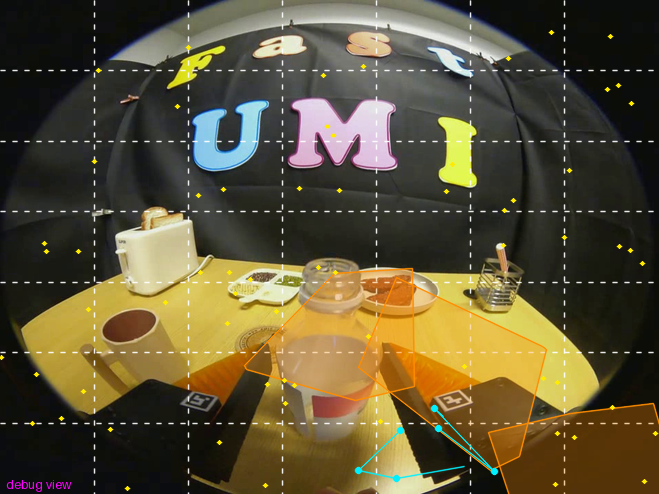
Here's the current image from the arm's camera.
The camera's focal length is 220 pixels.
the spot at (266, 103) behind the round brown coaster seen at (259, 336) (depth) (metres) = 0.35
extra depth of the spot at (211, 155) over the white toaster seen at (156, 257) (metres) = 0.26
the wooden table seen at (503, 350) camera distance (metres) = 0.22
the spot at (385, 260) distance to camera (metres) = 0.72
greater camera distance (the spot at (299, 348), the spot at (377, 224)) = spot at (377, 224)
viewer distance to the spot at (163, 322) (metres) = 0.30
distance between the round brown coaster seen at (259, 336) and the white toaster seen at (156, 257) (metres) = 0.35
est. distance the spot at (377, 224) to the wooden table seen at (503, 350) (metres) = 0.55
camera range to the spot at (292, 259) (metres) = 0.74
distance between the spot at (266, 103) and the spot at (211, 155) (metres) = 0.29
